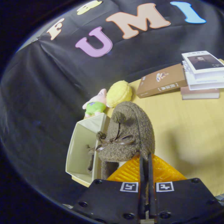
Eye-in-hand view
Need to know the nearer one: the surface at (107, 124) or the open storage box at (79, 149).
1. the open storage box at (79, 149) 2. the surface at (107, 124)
2
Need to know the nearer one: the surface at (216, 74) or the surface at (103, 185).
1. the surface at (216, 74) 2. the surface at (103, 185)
2
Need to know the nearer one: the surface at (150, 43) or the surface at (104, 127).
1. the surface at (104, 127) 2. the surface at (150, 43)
1
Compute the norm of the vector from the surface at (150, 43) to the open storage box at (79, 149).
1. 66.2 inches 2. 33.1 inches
2
